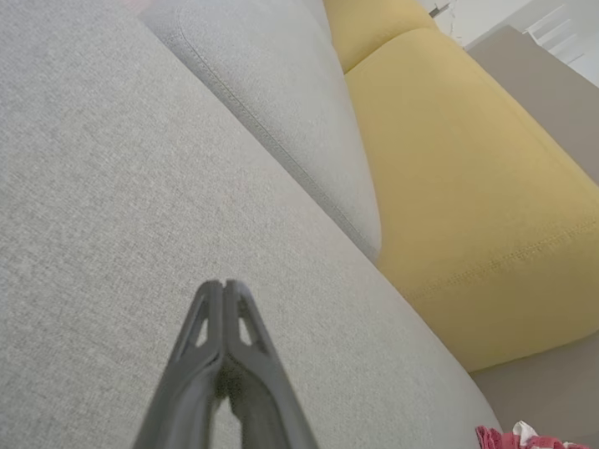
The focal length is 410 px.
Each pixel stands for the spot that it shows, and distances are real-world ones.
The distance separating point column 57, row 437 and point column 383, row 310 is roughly 36.8 centimetres.
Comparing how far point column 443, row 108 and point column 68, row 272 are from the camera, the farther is point column 443, row 108.
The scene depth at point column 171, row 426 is 5.9 centimetres.
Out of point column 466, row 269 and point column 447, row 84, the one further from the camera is point column 447, row 84.
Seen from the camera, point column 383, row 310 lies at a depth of 45.2 centimetres.
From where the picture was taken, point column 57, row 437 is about 12.9 centimetres away.
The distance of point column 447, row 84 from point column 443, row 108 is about 11.3 centimetres.
